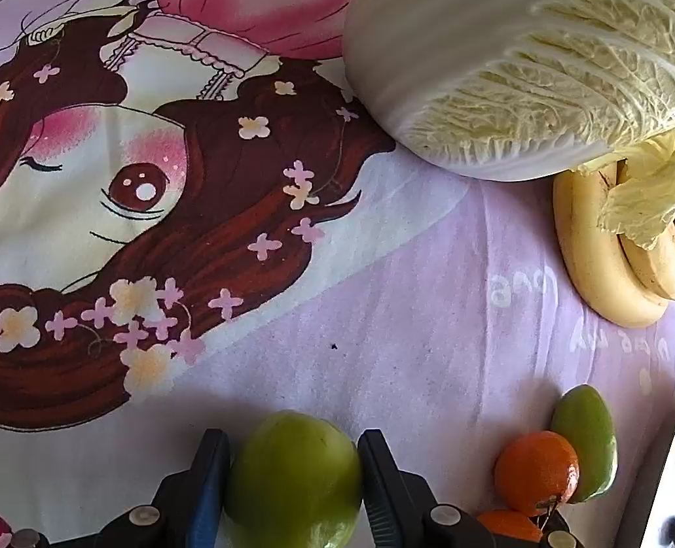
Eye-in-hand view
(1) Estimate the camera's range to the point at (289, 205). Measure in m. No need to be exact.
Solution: 0.15 meters from the camera.
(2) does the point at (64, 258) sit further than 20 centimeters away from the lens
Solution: no
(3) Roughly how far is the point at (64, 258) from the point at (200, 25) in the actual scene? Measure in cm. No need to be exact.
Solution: It's about 13 centimeters.
